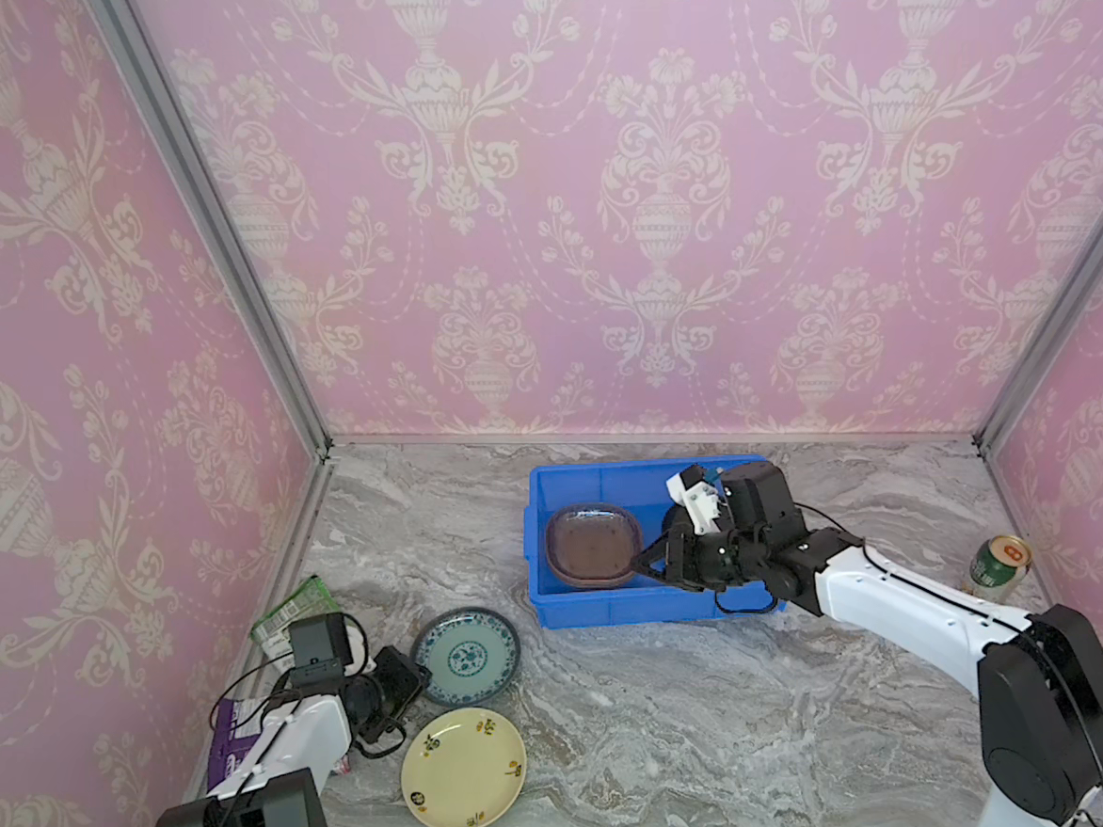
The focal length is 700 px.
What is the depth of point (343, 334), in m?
1.108
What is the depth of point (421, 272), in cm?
102.0
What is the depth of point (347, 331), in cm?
110.3
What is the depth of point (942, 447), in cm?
123.1
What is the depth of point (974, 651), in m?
0.511
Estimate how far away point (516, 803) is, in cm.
83.7
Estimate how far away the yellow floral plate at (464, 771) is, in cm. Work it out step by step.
Opposite edges: (401, 771), (526, 771)
Physical size ~ 15.4 cm
Size in the image = 526 - 401 = 125 px
Depth = focal length * physical size / size in the image = 700 * 15.4 / 125 = 86.2 cm
